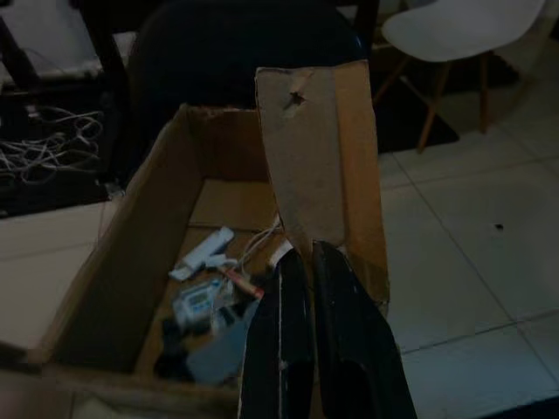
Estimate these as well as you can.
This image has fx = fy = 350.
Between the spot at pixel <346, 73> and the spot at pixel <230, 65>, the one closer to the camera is the spot at pixel <346, 73>.
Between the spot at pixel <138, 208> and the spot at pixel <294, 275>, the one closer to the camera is the spot at pixel <294, 275>.
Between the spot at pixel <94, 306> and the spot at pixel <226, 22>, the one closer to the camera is the spot at pixel <94, 306>.
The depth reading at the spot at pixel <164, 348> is 0.466 metres.
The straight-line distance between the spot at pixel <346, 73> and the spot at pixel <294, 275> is 0.077 metres.
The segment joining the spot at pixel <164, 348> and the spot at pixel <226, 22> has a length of 0.509 metres.
